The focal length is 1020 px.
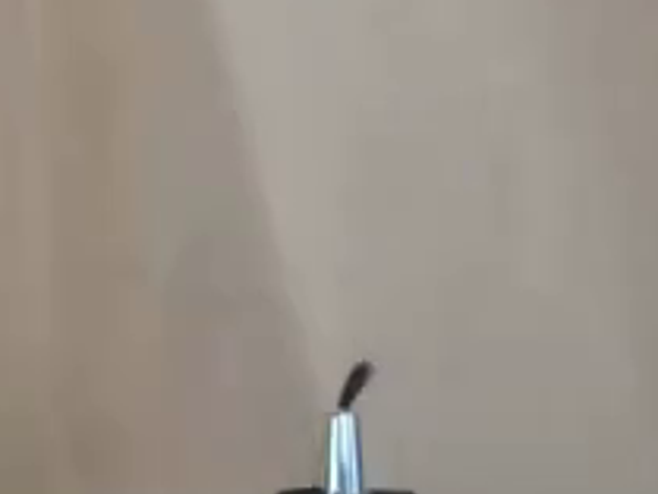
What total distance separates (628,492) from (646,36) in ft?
0.24

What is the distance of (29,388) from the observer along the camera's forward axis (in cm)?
14.0

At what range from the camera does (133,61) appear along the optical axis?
0.16m

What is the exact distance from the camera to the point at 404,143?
0.526 feet

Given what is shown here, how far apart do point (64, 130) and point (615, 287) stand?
0.281ft

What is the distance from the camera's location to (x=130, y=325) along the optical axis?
145mm

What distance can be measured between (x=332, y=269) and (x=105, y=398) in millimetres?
38

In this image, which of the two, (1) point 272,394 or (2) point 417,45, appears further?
(2) point 417,45

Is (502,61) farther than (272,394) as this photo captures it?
Yes

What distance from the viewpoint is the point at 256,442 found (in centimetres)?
14.0

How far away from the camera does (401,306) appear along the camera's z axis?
5.89 inches

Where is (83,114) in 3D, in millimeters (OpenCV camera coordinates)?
(-38, -20, 158)

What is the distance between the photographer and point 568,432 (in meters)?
0.14

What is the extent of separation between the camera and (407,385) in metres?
0.14

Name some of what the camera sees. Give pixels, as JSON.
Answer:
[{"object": "metal ferrule", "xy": [338, 457]}]

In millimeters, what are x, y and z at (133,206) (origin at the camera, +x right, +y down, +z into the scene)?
(-29, -6, 153)

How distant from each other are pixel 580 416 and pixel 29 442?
77 mm
